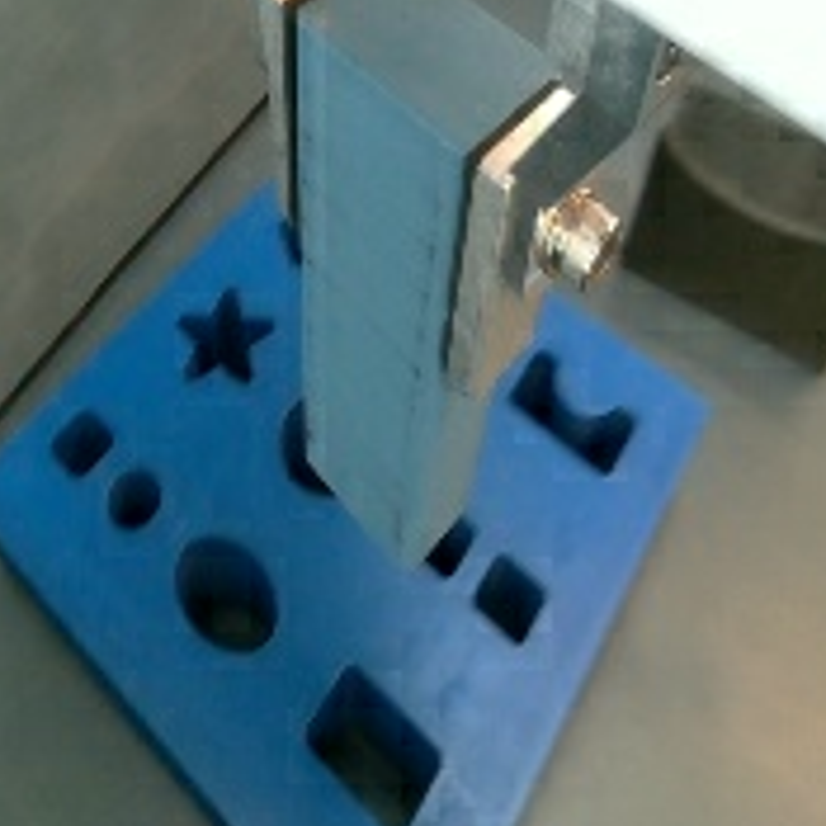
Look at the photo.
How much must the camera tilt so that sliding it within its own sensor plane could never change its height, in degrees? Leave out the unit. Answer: 38
